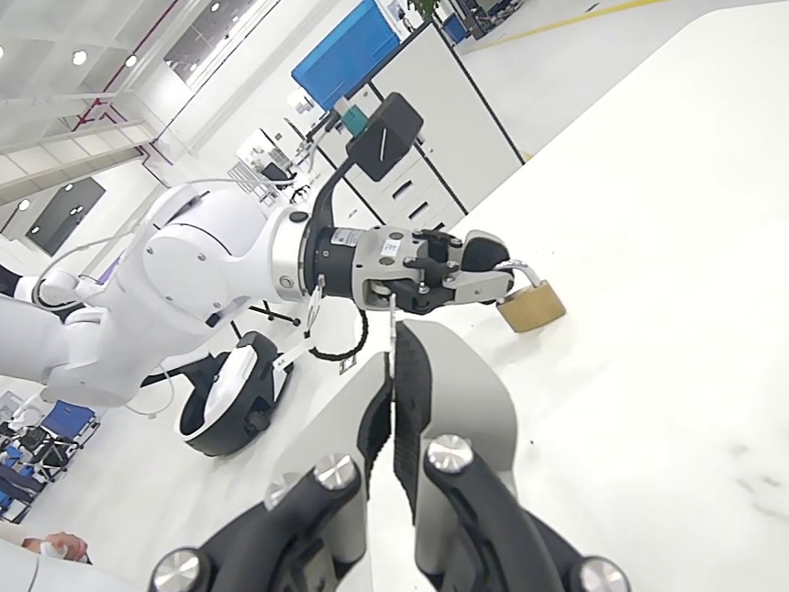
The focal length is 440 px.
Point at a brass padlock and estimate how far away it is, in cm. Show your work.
Pixel: (531, 307)
Opposite edges: (499, 311), (545, 281)
Span in pixels = √((545 - 499)² + (311 - 281)²) = 55 px
Physical span ≈ 4.0 cm
Depth = focal length × physical span / span in pixels = 440 × 4.0 / 55 = 32.0 cm
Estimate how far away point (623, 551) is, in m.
0.20
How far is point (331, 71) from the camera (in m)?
1.80
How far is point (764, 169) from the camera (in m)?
0.28
